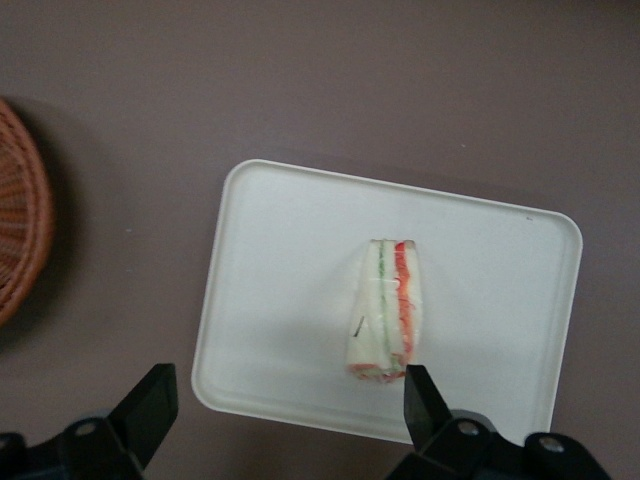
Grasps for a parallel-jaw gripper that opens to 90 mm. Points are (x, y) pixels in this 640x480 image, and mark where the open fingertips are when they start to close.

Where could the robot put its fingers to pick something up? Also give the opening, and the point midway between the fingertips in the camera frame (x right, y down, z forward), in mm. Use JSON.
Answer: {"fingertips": [[344, 302], [428, 316]], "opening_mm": 81, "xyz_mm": [60, 61, 368]}

